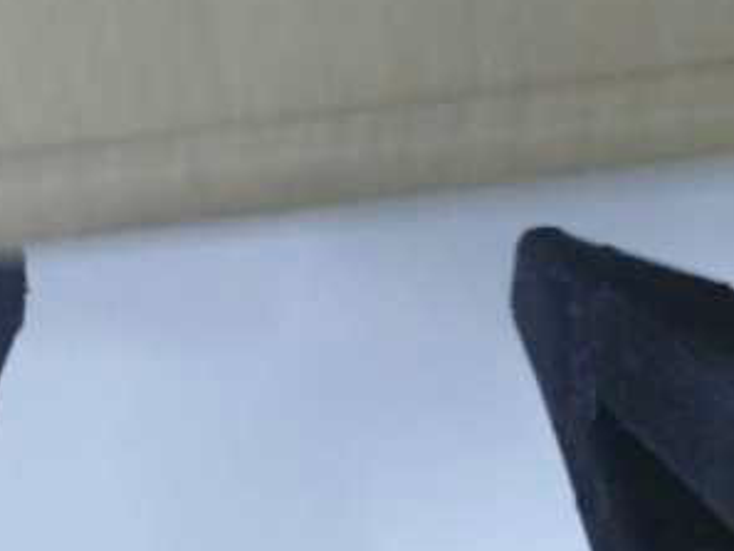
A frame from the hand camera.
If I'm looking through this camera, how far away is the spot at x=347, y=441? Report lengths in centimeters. 27.2 centimeters.
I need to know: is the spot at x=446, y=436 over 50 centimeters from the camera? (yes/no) No.
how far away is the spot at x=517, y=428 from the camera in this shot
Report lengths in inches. 10.7 inches.
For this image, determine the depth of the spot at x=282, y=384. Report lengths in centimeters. 27.0 centimeters.
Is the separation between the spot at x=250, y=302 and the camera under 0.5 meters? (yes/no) Yes.
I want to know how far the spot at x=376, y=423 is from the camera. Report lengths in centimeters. 27.2 centimeters.
